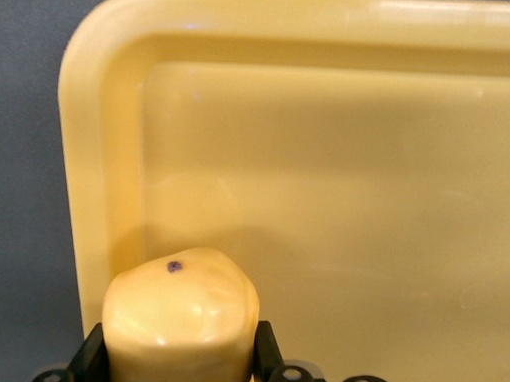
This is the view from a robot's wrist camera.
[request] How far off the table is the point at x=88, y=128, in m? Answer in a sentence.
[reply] It's 0.03 m up.
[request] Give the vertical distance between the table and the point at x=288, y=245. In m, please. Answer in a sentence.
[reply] It's 0.00 m up.
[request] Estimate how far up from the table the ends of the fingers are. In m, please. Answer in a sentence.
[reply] The drop is 0.04 m.
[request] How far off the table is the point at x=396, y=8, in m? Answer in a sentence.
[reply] It's 0.03 m up.
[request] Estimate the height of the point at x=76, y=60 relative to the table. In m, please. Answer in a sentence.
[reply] It's 0.03 m up.
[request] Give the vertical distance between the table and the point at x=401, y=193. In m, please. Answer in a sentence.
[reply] It's 0.00 m up.
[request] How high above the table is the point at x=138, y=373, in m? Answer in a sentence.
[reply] Its height is 0.07 m.
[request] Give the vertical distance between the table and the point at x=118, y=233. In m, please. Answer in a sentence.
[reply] It's 0.02 m up.
